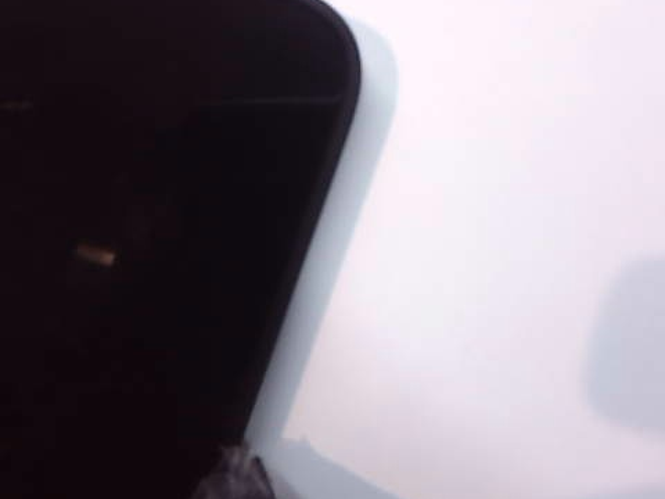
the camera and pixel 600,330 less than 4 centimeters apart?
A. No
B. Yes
A
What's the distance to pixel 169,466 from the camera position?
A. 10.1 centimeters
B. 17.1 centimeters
A
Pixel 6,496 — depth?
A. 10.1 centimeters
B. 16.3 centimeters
A
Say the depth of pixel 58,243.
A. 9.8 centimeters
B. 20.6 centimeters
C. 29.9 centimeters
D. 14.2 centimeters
A
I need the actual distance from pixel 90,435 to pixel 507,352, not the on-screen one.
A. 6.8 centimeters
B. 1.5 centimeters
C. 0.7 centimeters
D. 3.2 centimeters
A
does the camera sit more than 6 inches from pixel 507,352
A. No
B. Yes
A
